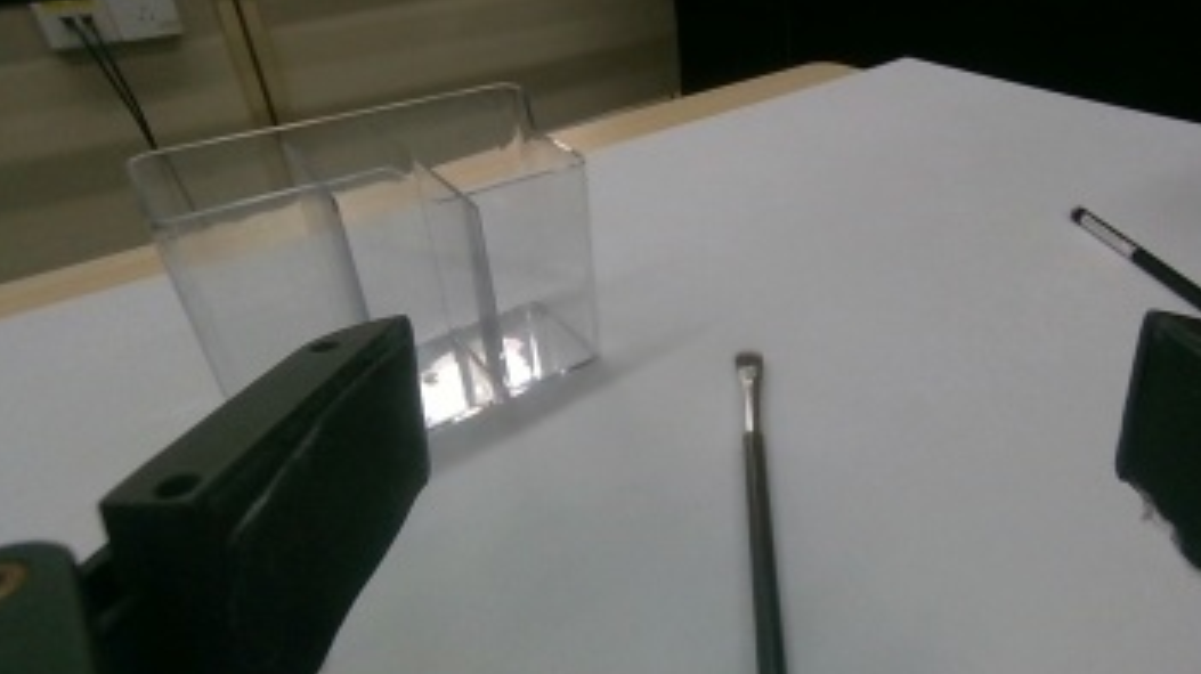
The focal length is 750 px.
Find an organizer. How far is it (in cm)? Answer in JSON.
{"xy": [337, 220], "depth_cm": 21.3}
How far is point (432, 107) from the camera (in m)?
0.274
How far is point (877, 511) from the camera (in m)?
0.236
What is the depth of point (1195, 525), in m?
0.079
